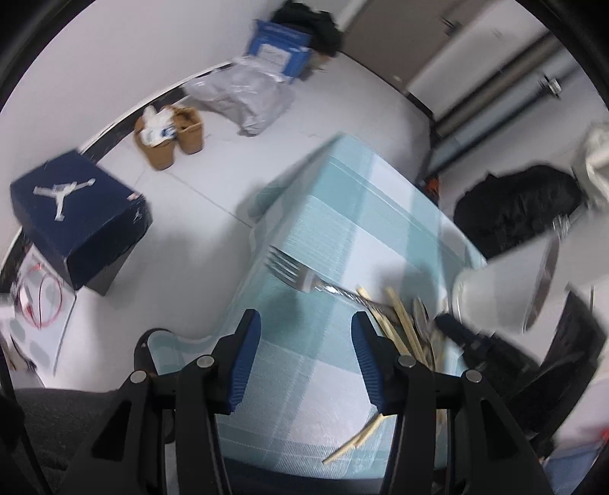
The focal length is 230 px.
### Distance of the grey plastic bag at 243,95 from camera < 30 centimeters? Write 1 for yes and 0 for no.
0

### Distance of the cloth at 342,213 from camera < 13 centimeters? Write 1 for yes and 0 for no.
0

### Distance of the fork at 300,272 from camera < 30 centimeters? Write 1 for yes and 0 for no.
1

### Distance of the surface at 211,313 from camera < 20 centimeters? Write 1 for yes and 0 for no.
0

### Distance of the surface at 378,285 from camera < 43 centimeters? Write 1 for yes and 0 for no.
1

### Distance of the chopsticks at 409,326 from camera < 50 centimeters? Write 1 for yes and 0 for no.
1

